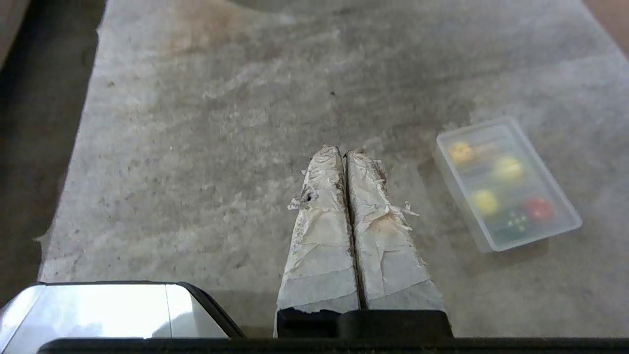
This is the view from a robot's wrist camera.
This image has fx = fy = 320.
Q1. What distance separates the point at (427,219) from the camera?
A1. ~68.7 centimeters

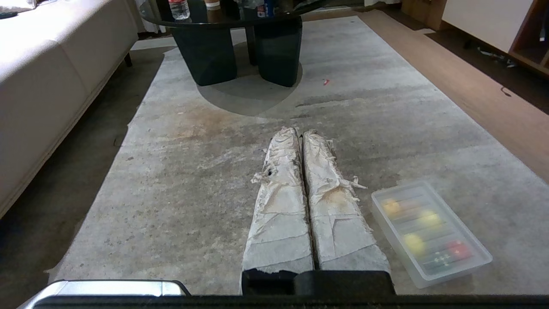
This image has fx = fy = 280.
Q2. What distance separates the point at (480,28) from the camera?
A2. ~146.7 centimeters

